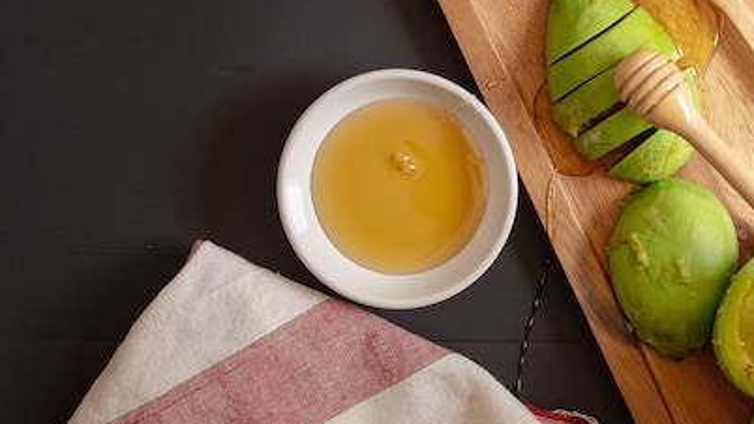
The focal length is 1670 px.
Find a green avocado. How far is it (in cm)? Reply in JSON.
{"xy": [591, 83], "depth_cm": 72.1}
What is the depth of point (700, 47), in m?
0.750
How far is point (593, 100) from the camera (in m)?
0.722
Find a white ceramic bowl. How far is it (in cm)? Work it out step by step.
Position in the image: (331, 254)
Opposite edges: (291, 130), (496, 256)
Size in pixels = √((496 − 291)² + (256 − 130)²) = 241 px
Actual size ≈ 10.4 cm
Depth = focal length × actual size / size in pixels = 1670 × 10.4 / 241 = 72.1 cm
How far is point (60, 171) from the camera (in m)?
0.746
